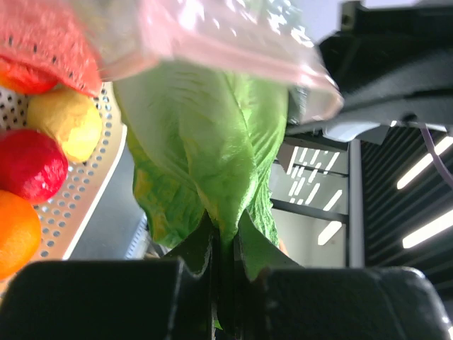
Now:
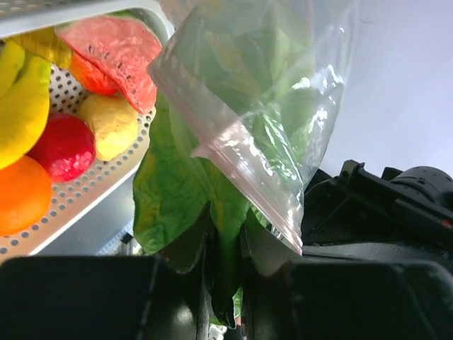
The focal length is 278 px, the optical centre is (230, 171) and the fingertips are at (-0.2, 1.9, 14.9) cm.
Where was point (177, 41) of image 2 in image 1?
out of view
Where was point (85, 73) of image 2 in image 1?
[5, 74]
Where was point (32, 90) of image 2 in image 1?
out of view
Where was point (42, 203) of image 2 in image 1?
[30, 230]
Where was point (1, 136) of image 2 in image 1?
out of view
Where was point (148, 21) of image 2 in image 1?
out of view
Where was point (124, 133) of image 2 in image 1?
[87, 125]
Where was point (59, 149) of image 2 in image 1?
[22, 169]
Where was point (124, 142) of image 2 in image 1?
[93, 135]
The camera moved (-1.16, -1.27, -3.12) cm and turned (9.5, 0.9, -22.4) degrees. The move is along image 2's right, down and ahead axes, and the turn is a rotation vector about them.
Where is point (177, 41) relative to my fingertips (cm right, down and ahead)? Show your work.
In image 1: out of view, so can't triangulate
Estimated depth ≈ 11.5 cm
Right of the camera = (x - centre x) · depth / focal length = (177 - 230) · 11.5 / 278 = -2.2 cm
Down from the camera = (y - centre y) · depth / focal length = (41 - 171) · 11.5 / 278 = -5.4 cm
Offset = (right, down, depth) - fingertips = (-2.2, -5.4, 11.5) - (-0.2, 1.9, 14.9) = (-2.0, -7.3, -3.4) cm
Between the fingers? no
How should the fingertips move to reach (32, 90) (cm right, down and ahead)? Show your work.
In image 1: out of view, so can't triangulate
Estimated depth ≈ 23.9 cm
Right of the camera ≈ -17.3 cm
Down from the camera ≈ -7.0 cm
Offset = (right, down, depth) - fingertips = (-17.3, -7.0, 23.9) - (-0.2, 1.9, 14.9) = (-17.1, -8.9, 9.0) cm
Between the fingers? no
